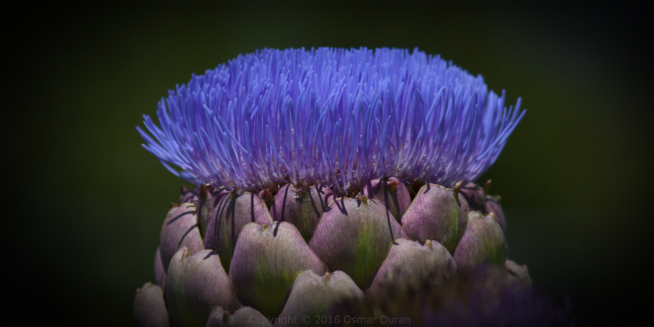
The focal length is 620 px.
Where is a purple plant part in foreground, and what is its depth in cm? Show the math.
Pixel: (330, 121)
Edge pixels: (139, 129), (524, 113)
Apparent span = sqrt((524 - 139)^2 + (129 - 113)^2) = 385 px
Physical span: about 9.5 cm
Depth = focal length * physical span / apparent span = 620 * 9.5 / 385 = 15.3 cm
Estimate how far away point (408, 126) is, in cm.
15.2
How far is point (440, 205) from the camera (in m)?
0.149
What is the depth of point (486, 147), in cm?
17.1
